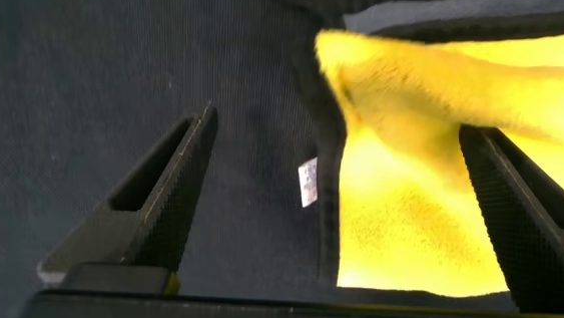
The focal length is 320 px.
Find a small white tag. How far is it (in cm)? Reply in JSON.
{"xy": [308, 183], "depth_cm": 17.1}
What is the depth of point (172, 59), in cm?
15.4
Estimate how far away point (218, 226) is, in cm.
17.8
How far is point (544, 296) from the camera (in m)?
0.076
